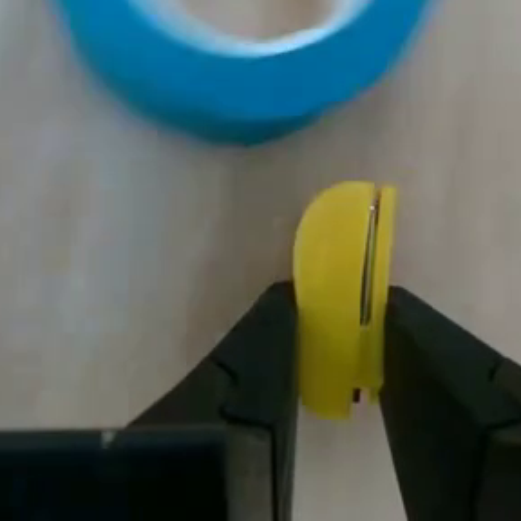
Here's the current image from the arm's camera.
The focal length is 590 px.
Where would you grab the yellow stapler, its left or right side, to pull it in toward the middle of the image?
Left
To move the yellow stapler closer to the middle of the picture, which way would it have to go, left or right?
Left
